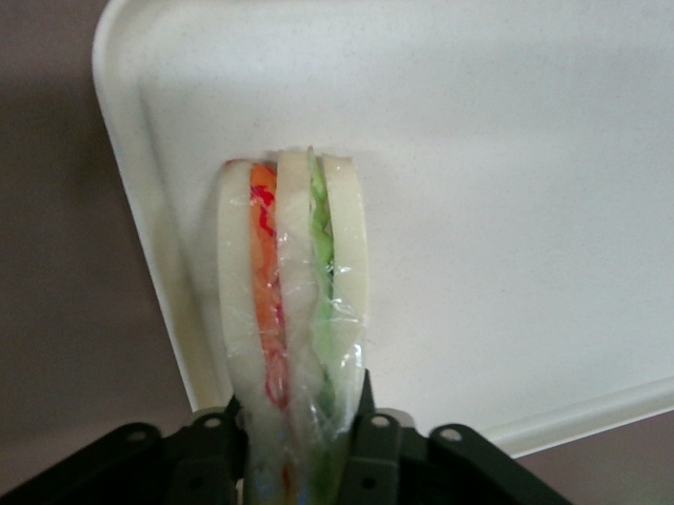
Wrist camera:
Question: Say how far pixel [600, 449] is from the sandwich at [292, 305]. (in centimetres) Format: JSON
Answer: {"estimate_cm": 31.3}

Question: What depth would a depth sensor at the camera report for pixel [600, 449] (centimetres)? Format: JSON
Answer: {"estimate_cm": 30.8}

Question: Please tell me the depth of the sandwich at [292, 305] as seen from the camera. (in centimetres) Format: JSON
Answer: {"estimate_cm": 11.9}

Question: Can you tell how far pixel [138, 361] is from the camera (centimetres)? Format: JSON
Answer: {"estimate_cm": 17.9}

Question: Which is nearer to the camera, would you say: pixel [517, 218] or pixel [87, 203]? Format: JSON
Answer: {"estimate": "pixel [87, 203]"}

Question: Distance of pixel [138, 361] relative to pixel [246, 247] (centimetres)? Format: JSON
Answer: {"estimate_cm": 9.6}

